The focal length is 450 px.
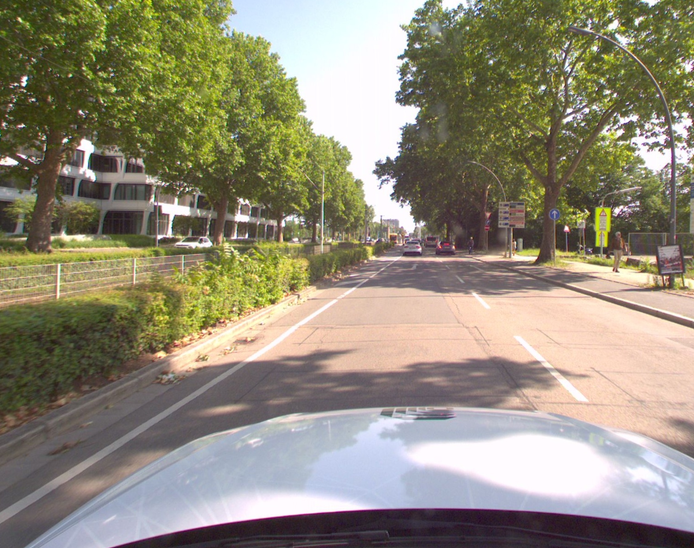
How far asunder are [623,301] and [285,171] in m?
42.8

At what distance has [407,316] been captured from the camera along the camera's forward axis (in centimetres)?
930

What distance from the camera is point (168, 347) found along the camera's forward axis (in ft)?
22.0

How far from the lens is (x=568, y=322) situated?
867 centimetres

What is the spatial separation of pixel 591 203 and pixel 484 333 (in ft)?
194

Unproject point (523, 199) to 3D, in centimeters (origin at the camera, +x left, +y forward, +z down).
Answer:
(-1652, 3921, -687)

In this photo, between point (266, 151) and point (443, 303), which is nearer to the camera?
point (443, 303)

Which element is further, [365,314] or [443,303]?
[443,303]

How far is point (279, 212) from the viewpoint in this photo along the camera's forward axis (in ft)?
264

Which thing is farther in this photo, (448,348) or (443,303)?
(443,303)

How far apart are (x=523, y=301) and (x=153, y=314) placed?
900 cm

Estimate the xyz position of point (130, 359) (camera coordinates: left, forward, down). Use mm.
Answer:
(2461, 5727, 954)

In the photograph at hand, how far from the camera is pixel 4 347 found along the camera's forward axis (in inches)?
162

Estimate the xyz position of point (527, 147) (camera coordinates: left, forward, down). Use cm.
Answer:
(-1094, 2523, -750)

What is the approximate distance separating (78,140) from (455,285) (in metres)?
23.9

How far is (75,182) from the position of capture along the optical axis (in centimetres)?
5772

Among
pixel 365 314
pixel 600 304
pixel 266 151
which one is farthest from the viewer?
pixel 266 151

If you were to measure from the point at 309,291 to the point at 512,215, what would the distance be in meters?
26.2

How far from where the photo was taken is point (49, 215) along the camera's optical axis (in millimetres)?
30104

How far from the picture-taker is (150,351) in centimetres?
620

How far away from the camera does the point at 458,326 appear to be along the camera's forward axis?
804 centimetres

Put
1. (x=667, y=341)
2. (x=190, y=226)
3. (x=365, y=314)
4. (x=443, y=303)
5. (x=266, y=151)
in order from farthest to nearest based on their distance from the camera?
(x=190, y=226), (x=266, y=151), (x=443, y=303), (x=365, y=314), (x=667, y=341)

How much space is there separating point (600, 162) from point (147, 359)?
26786 millimetres
